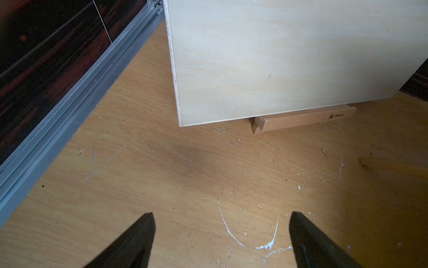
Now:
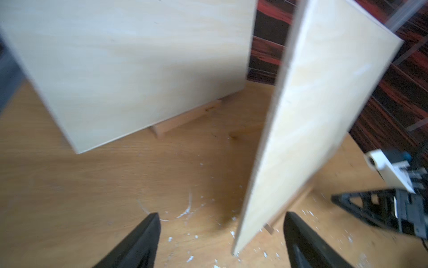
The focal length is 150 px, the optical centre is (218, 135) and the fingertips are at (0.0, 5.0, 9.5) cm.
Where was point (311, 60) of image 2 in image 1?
out of view
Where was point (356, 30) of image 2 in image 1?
out of view
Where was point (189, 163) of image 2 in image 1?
[284, 179]
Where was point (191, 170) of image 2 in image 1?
[284, 190]
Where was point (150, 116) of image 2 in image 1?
[262, 105]
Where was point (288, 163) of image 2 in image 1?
out of view
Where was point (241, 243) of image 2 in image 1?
out of view
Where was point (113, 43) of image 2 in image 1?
out of view
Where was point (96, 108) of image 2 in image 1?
[214, 79]
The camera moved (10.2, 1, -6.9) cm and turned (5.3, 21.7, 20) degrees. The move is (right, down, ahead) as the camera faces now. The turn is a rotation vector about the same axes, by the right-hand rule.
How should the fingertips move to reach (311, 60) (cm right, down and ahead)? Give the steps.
Same point in image 1: out of view, so can't triangulate
Depth by eye: about 10.8 cm
Right of the camera: about 6.6 cm
Down from the camera: about -5.1 cm
Offset = (right, down, depth) - fingertips = (6.6, -5.1, 10.8) - (0.0, 5.0, 9.5) = (6.6, -10.1, 1.3) cm
Would closing now pinch that exact spot? no
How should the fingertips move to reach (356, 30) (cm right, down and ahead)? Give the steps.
Same point in image 1: out of view, so can't triangulate
Depth by eye: about 13.7 cm
Right of the camera: about 12.6 cm
Down from the camera: about -9.0 cm
Offset = (right, down, depth) - fingertips = (12.6, -9.0, 13.7) - (0.0, 5.0, 9.5) = (12.6, -14.0, 4.2) cm
Would closing now pinch that exact spot? no
